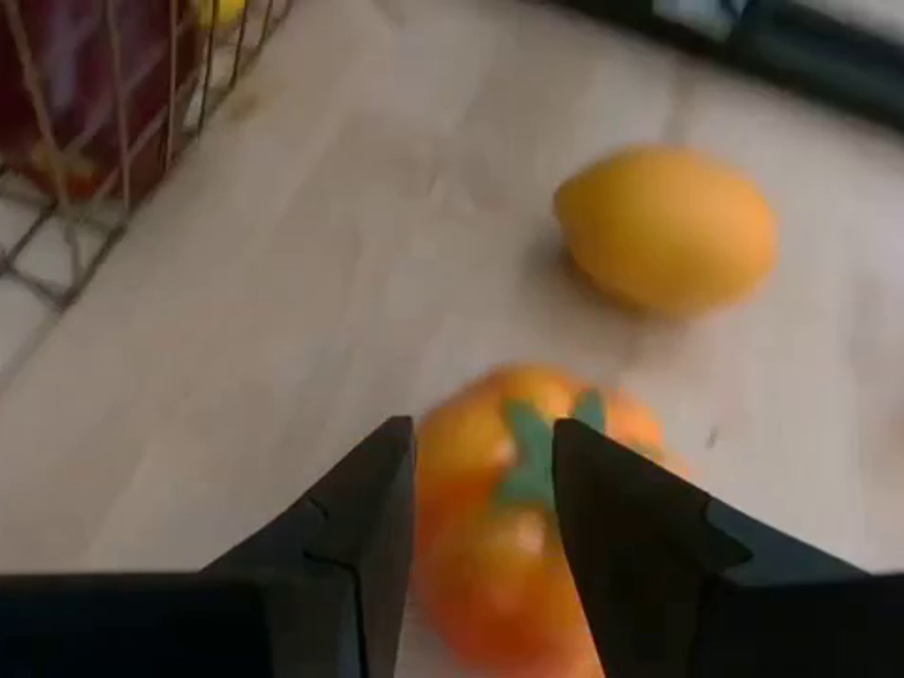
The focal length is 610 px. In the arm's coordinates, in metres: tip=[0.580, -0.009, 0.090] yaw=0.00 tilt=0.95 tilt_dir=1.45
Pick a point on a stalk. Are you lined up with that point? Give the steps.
Stalk: at (532, 452)
Spot straight below the gripper: (452, 503)
Error right in the image ≈ 0.017 m
Error up in the image ≈ 0.011 m
Image right, in the arm's axes = (cos(yaw), sin(yaw)) = (cos(0.00), sin(0.00)) = (1.000, 0.000)
Image up, in the arm's axes = (-sin(yaw), cos(yaw)) = (0.000, 1.000)
Move = error right · image right + error up · image up = 0.017 · (1.000, 0.000) + 0.011 · (0.000, 1.000) = (0.017, 0.011) m
Target = tip + move = (0.580, -0.009) + (0.017, 0.011) = (0.597, 0.002) m
Length of the move = √(0.017² + 0.011²) = 0.02025 m
Lined up (within 0.02 m)? 0.02025 ≥ 0.02, so no
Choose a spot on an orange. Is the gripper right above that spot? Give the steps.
Orange: at (663, 225)
Spot straight below the gripper: (452, 503)
Error right in the image ≈ 0.075 m
Error up in the image ≈ 0.102 m
Image right, in the arm's axes = (cos(yaw), sin(yaw)) = (cos(0.00), sin(0.00)) = (1.000, 0.000)
Image up, in the arm's axes = (-sin(yaw), cos(yaw)) = (0.000, 1.000)
Move = error right · image right + error up · image up = 0.075 · (1.000, 0.000) + 0.102 · (0.000, 1.000) = (0.075, 0.102) m
Target = tip + move = (0.580, -0.009) + (0.075, 0.102) = (0.655, 0.093) m
Length of the move = √(0.075² + 0.102²) = 0.127 m
Lined up (within 0.02 m)? 0.127 ≥ 0.02, so no
